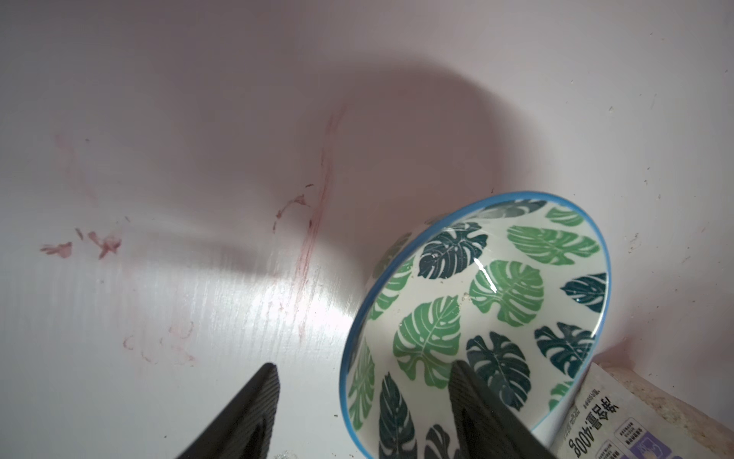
- How far are you from the green-leaved breakfast bowl at x=497, y=301? Measure from the fingertips. Give it in centimetres. Roughly is fine. Spell it out.
- nine centimetres
